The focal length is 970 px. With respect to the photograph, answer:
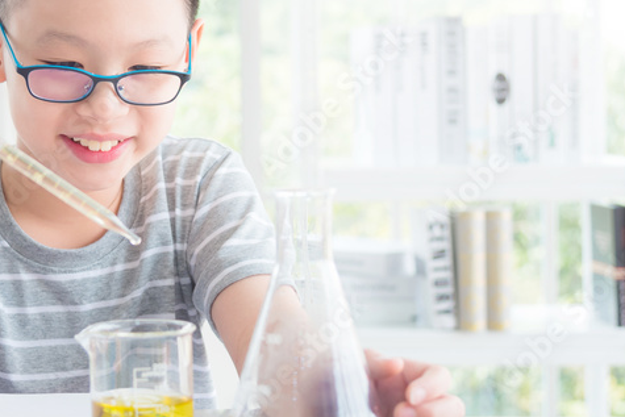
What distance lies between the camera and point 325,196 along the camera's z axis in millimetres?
622

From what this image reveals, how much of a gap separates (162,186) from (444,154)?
962 mm

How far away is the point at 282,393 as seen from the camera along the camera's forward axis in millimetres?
621

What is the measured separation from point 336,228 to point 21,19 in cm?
165

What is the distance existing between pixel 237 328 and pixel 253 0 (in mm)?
1649

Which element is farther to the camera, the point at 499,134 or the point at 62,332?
the point at 499,134

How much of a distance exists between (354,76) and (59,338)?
1.07 m

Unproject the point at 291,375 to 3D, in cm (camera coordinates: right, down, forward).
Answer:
(-1, 10, 62)

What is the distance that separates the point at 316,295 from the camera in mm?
632

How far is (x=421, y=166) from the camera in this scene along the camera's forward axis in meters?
1.95

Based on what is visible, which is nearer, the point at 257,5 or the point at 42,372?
the point at 42,372

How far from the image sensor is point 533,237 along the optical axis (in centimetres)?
255

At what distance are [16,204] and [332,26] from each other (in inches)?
65.5

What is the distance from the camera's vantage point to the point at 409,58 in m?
1.96

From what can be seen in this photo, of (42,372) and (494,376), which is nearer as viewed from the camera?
(42,372)

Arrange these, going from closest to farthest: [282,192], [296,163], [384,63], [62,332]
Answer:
1. [282,192]
2. [62,332]
3. [384,63]
4. [296,163]

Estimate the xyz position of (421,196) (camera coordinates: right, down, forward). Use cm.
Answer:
(21, -2, 193)

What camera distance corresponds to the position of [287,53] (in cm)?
257

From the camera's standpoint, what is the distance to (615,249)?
202cm

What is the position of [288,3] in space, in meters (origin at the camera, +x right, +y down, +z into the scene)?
(-0.06, -0.54, 2.56)

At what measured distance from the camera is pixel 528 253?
2557 mm

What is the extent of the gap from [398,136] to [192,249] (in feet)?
3.13

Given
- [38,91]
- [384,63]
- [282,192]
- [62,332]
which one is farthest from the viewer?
[384,63]
